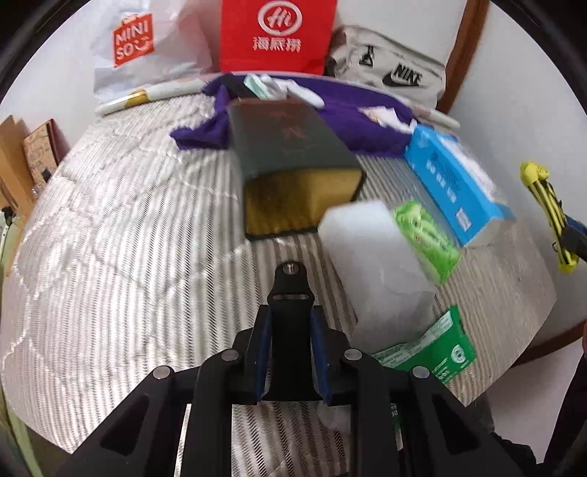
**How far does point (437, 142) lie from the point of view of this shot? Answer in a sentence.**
The range from the camera to point (437, 142) is 202 millimeters.

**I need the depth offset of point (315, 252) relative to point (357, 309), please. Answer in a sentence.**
Relative to the camera, point (315, 252) is deeper than point (357, 309) by 29 millimeters.

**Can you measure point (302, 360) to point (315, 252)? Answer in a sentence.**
The distance of point (302, 360) from point (315, 252) is about 82 millimeters.

